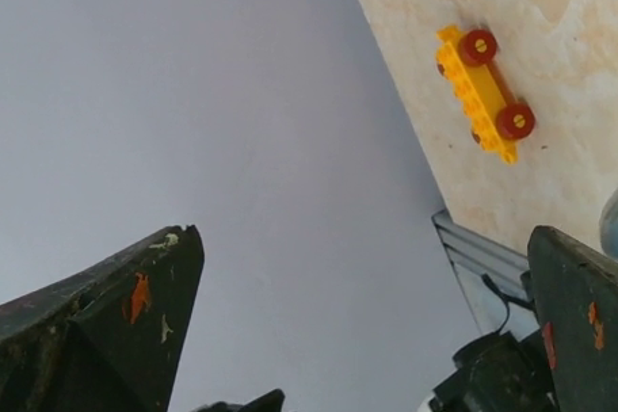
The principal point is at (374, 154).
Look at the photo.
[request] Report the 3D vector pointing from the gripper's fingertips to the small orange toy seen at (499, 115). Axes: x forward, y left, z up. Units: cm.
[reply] (30.1, -10.0, 5.0)
